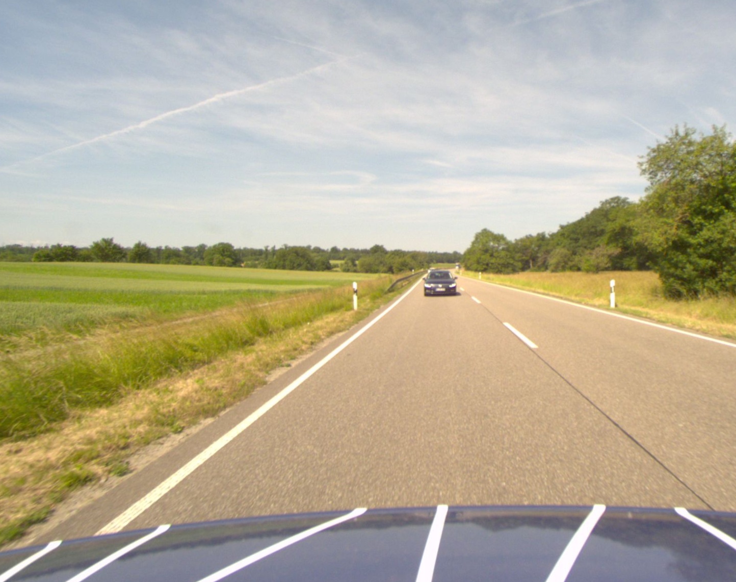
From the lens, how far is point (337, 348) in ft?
34.0

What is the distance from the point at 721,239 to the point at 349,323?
1652cm

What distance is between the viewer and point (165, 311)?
27267 mm

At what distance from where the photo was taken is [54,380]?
263 inches

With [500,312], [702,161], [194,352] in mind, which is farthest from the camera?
[702,161]

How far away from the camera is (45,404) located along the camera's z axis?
6.21 meters

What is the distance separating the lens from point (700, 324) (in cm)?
1198

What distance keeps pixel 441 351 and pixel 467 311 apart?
836 cm

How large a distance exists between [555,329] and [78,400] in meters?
9.82

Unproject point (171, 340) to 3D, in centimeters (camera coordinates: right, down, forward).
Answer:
(-355, 92, 950)

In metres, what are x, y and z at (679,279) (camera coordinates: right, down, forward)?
(15.01, -0.52, 20.10)

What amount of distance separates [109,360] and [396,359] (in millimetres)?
4525

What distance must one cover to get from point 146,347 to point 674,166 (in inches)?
921

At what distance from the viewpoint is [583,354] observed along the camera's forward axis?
8.26m

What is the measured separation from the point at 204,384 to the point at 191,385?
1.21 ft

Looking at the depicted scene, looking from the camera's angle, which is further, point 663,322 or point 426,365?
point 663,322

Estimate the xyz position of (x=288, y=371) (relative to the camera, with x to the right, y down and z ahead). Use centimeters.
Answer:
(-126, 137, 840)

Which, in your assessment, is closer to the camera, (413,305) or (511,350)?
(511,350)

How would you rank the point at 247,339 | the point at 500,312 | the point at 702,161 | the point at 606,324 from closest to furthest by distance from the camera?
the point at 247,339, the point at 606,324, the point at 500,312, the point at 702,161

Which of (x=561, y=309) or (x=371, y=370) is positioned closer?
(x=371, y=370)

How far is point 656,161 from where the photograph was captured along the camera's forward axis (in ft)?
64.0

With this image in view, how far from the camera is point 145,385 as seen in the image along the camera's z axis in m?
7.61

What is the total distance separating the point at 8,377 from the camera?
255 inches
